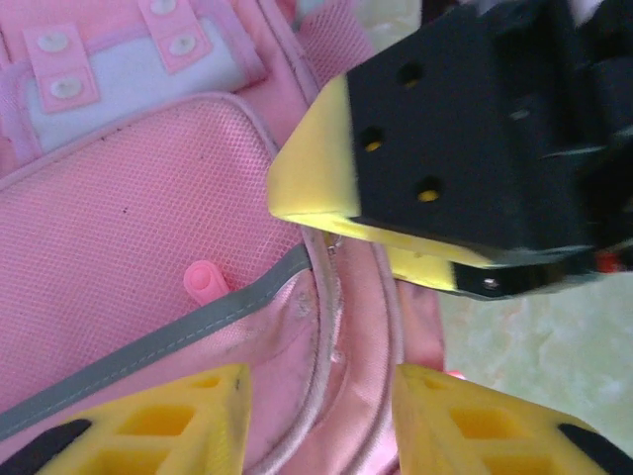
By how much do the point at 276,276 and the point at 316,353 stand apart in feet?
0.100

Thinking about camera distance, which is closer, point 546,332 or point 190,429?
point 190,429

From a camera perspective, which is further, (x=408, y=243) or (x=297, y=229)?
(x=297, y=229)

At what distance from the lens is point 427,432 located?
0.213 feet

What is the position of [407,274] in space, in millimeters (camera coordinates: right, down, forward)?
(36, 15, 155)

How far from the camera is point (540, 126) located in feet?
0.271

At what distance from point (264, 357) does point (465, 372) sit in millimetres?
170

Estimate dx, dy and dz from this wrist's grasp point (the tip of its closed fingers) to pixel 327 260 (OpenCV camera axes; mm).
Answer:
(3, -21, 49)

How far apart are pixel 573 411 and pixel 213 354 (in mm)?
248

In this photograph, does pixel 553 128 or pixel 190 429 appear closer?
pixel 190 429

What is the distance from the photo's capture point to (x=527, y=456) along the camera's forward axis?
0.188ft

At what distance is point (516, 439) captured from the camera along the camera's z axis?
0.060 metres

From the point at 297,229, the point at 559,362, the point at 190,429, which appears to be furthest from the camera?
the point at 559,362

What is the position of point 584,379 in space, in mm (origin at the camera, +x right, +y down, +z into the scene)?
(181, 96, 260)

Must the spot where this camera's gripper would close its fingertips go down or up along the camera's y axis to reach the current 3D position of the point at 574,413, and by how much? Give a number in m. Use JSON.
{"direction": "down", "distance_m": 0.086}

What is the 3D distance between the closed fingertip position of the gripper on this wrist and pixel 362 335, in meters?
0.056

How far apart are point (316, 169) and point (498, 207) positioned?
4.3cm

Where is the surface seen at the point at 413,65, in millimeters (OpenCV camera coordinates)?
(22, -39, 88)

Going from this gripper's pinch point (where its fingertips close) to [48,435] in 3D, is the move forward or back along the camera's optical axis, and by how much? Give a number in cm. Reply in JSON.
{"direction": "back", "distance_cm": 3.5}

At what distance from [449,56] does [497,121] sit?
18 millimetres

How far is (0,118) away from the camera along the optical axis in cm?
17.9

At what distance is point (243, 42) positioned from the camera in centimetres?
18.9

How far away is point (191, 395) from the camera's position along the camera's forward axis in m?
0.073

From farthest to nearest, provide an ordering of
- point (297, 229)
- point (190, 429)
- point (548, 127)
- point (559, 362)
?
point (559, 362) → point (297, 229) → point (548, 127) → point (190, 429)

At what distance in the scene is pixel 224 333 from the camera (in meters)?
0.134

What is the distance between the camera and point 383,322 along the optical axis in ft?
0.489

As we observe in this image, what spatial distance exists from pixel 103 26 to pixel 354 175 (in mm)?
188
